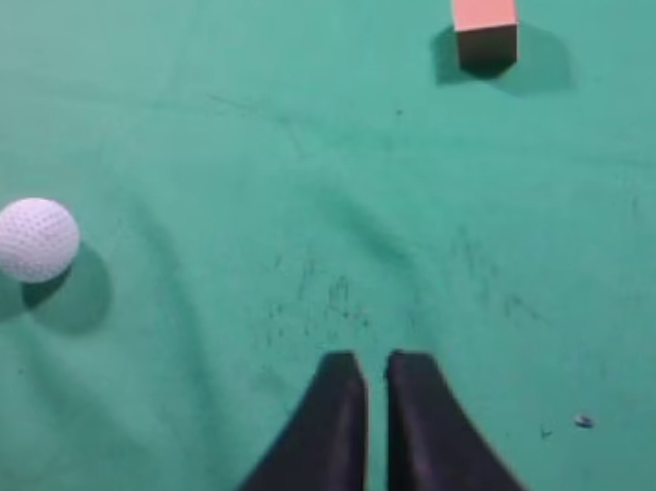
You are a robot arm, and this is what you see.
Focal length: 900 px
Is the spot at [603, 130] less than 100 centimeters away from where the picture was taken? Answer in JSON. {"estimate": true}
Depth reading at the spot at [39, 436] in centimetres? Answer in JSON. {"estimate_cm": 43.7}
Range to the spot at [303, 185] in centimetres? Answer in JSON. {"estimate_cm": 46.0}
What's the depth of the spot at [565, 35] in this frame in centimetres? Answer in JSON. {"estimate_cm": 45.6}
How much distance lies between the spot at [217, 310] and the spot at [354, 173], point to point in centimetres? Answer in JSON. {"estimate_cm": 9.6}
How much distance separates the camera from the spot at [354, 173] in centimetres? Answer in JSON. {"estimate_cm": 45.5}
